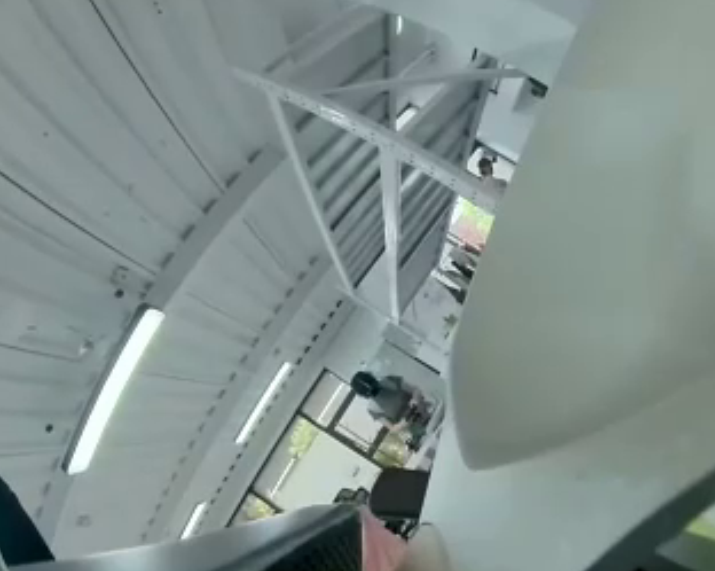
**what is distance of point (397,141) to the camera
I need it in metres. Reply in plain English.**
Around 0.86 m.

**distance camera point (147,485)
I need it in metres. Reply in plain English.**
Around 3.41 m.

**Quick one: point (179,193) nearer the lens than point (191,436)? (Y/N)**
Y

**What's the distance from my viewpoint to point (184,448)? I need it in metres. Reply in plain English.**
Point (184,448) sits about 3.86 m away.

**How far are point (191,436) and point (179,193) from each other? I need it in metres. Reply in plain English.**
I'd say 2.97 m.

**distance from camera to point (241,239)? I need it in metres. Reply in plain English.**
Roughly 3.11 m from the viewpoint.

